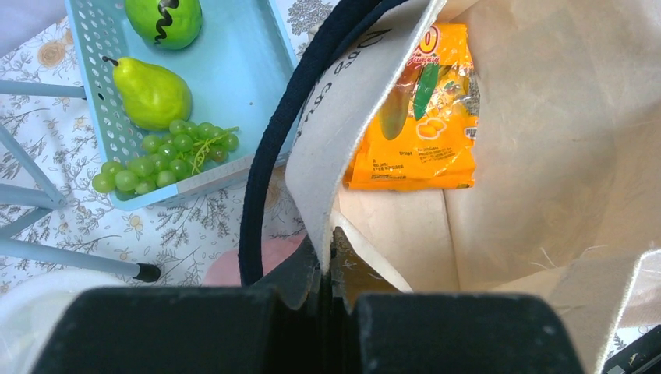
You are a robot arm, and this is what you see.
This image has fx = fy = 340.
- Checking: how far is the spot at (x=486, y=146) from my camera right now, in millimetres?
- 322 millimetres.
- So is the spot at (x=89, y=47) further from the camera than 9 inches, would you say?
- Yep.
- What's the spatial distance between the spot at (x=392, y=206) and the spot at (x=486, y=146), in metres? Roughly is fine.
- 0.11 metres.
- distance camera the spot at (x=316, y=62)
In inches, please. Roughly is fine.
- 5 inches.
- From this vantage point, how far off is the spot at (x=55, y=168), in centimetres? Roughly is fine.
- 41 centimetres.
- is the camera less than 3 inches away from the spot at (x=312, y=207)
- Nope.
